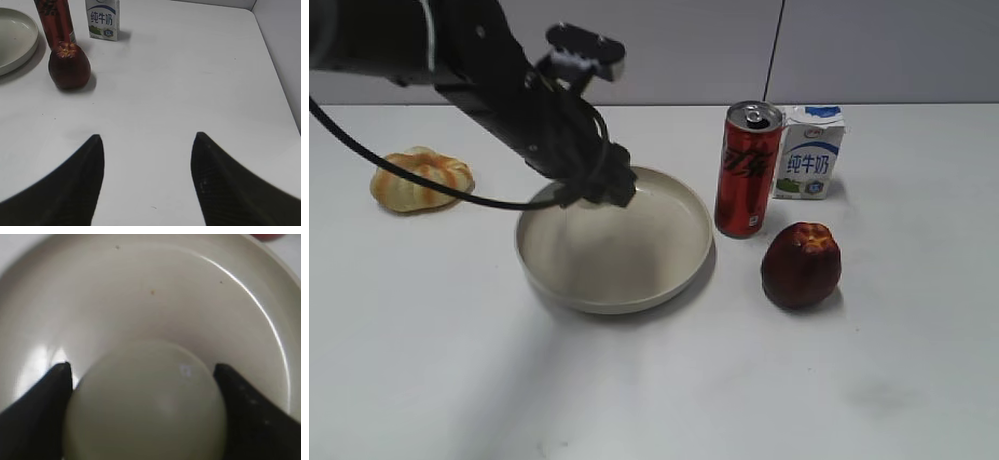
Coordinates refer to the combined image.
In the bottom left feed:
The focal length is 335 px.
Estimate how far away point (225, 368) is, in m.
0.114
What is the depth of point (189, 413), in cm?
9.2
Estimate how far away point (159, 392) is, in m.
0.093
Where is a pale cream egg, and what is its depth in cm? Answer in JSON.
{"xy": [145, 413], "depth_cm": 9.0}
